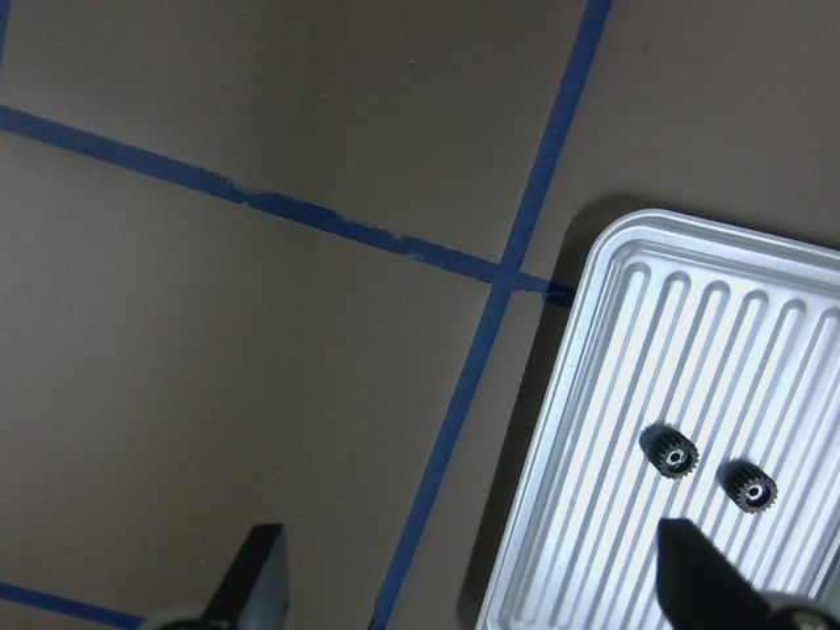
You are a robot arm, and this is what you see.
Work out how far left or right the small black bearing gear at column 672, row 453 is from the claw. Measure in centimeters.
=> Roughly 11.2 centimeters right for the small black bearing gear at column 672, row 453.
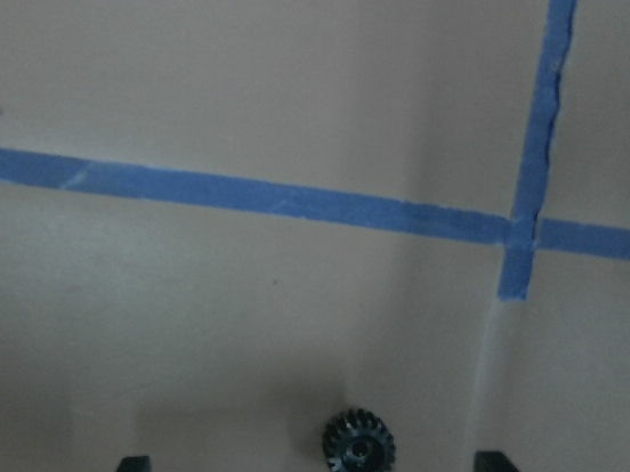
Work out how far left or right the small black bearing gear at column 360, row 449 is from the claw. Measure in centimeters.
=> Roughly 1.5 centimeters right for the small black bearing gear at column 360, row 449.
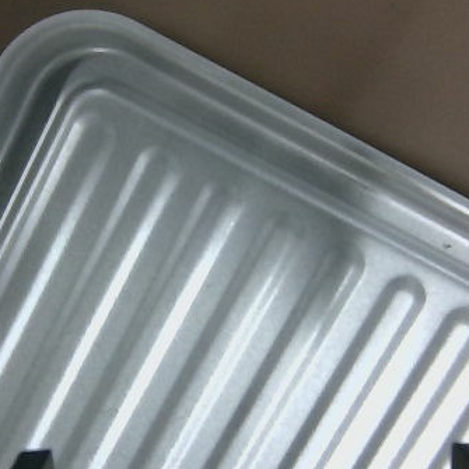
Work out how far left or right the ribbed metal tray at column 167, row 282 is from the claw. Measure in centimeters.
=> Roughly 2.2 centimeters left for the ribbed metal tray at column 167, row 282.
